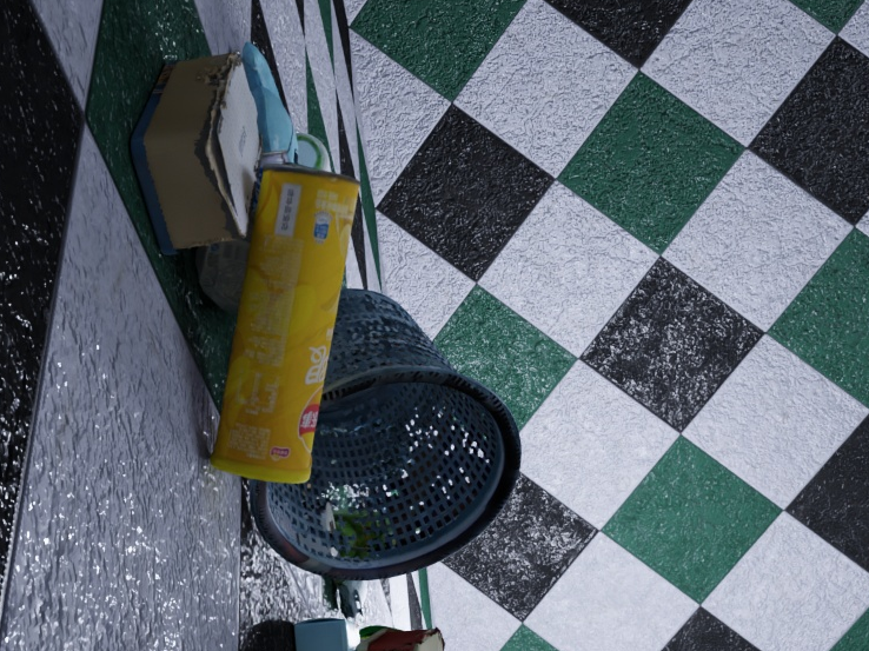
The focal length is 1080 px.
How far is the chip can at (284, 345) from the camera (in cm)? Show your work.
Opposite edges: (312, 170), (258, 480)
Physical size across the view: about 21.9 cm
Apparent size = sqrt((312 - 258)^2 + (480 - 170)^2) = 315 px
Depth = focal length * physical size / apparent size = 1080 * 21.9 / 315 = 75.1 cm
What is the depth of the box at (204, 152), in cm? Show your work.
Opposite edges: (194, 58), (192, 248)
Physical size across the view: about 13.1 cm
Apparent size = sqrt((194 - 192)^2 + (248 - 58)^2) = 190 px
Depth = focal length * physical size / apparent size = 1080 * 13.1 / 190 = 74.5 cm
